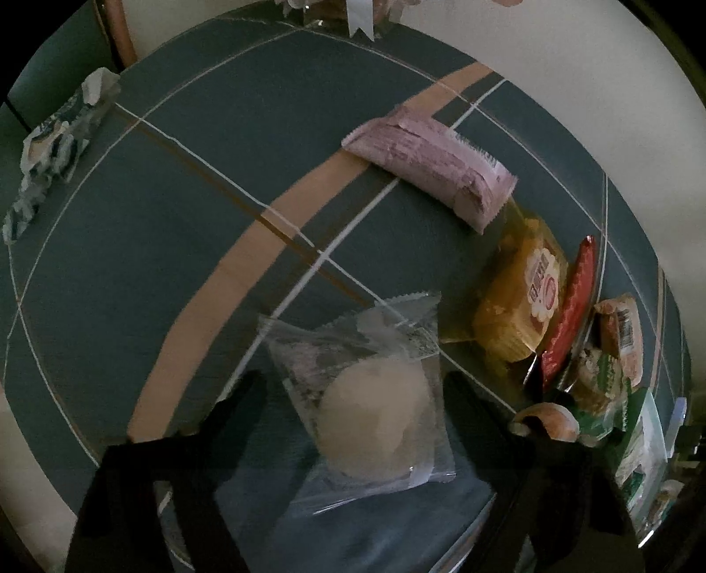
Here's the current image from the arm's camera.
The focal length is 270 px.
Estimate the distance from the camera to the spot at pixel x=278, y=187. Measure in m.
0.151
How far do you reckon the spot at pixel x=217, y=311 is from the spot at pixel x=535, y=251? Measure in m.
0.173
How far does the spot at pixel x=360, y=272 sit from the spot at pixel x=570, y=321? Measure in m.
0.138
Distance of the spot at pixel x=535, y=251 from the lens? Measure in m.
0.118
In three-dimensional space, how far apart are the spot at pixel x=418, y=140 and the spot at pixel x=278, y=187? Measure in m.
0.089
